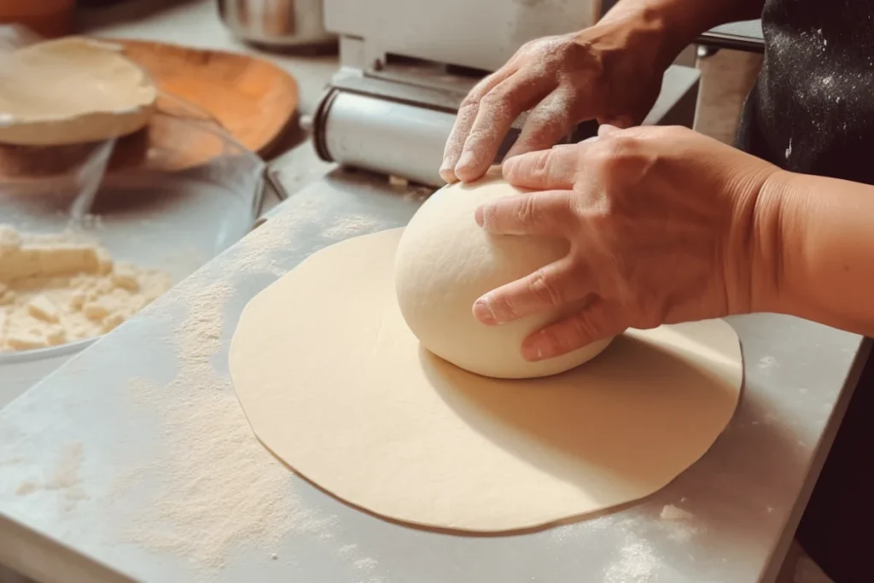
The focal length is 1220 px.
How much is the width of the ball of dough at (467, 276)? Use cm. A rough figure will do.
12
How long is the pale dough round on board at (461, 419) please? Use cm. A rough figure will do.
28
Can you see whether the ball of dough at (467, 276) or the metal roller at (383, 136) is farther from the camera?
metal roller
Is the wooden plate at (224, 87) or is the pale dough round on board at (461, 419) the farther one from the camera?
wooden plate
